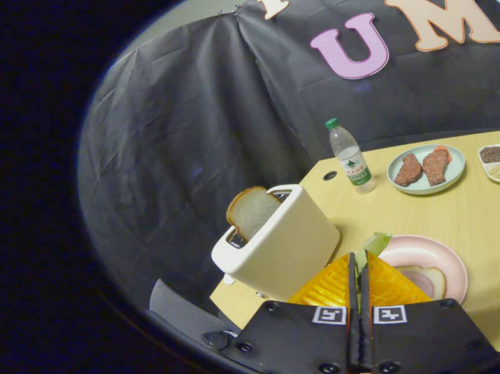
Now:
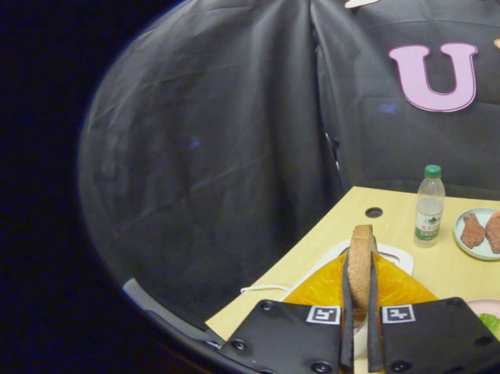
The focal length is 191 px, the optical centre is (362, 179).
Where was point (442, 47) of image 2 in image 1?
[346, 24]
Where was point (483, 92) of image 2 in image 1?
[395, 47]
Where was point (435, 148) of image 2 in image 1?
[376, 107]
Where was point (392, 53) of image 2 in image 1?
[312, 43]
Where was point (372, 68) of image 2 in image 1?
[303, 61]
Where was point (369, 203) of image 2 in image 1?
[328, 169]
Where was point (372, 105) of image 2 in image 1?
[311, 90]
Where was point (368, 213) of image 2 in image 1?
[325, 177]
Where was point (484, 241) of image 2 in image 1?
[422, 176]
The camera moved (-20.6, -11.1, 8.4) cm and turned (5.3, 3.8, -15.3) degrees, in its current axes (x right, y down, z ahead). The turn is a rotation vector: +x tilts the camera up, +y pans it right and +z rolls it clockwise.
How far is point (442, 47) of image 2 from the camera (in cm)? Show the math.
Match in image 1: (346, 24)
Lens distortion: too large to triangulate
Depth ≈ 49.0 cm
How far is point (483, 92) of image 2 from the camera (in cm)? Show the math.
Match in image 1: (395, 47)
Lens distortion: too large to triangulate
Depth ≈ 51.3 cm
